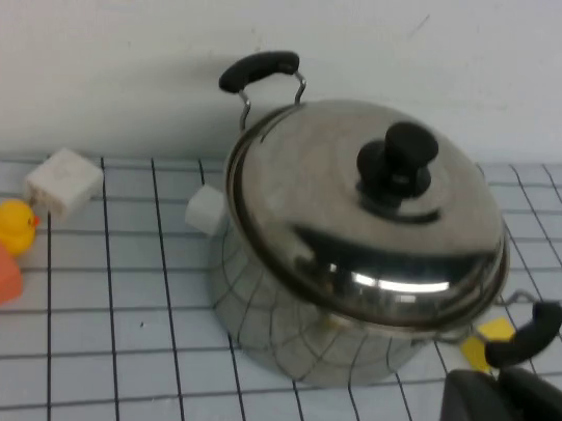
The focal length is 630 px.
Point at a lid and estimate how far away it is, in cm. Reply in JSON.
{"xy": [366, 212], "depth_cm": 43.8}
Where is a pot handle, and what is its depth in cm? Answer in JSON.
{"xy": [517, 355], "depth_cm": 51.9}
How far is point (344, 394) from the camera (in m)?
0.557
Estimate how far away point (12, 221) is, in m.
0.521
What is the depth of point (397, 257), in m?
0.427
